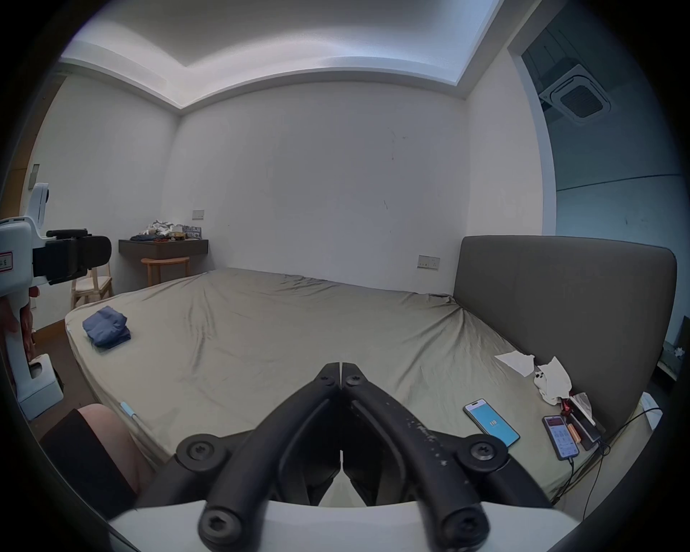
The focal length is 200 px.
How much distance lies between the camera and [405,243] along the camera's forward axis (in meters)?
1.497

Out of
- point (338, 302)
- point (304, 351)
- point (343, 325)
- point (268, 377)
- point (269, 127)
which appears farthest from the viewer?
point (269, 127)

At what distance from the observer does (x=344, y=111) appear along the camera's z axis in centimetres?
135.1

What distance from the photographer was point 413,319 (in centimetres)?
97.0

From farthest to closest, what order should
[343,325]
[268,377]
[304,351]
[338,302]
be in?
[338,302] > [343,325] > [304,351] > [268,377]

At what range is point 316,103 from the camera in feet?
4.437

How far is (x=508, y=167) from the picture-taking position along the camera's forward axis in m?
0.843

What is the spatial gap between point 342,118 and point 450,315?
5.518ft

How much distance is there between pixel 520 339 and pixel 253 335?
1097mm

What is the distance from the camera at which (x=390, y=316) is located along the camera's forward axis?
97.9cm

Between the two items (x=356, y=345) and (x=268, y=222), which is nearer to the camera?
(x=356, y=345)

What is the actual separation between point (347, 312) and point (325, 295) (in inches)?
10.21

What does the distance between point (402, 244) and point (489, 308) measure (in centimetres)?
78.6

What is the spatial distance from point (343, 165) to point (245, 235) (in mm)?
1004

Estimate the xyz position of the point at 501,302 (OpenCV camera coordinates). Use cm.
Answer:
(81.0, 13.2, 85.5)

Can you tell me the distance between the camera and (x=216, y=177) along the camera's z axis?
154.3cm

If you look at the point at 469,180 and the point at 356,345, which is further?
the point at 469,180

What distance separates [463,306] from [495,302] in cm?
36.8

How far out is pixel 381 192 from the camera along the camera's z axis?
1450mm

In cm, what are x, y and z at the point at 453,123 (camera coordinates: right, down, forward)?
(93.7, -131.6, 126.9)

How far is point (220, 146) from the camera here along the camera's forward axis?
1485mm

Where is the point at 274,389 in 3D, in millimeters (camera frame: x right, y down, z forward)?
(-165, 264, 413)
